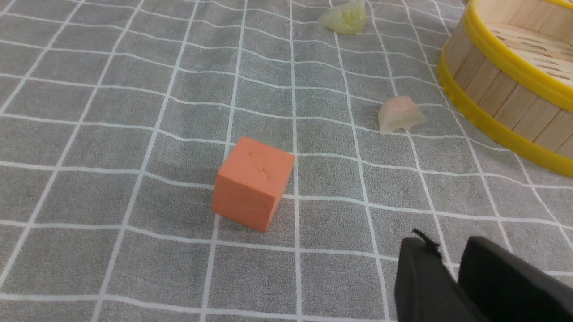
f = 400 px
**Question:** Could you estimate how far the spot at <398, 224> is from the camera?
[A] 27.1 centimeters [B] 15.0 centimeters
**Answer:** A

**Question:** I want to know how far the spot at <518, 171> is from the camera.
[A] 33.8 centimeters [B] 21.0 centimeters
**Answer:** A

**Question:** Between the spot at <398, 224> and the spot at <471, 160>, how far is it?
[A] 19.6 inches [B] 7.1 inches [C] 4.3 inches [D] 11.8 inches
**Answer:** C

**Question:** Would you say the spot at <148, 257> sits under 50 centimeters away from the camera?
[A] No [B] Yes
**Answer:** B

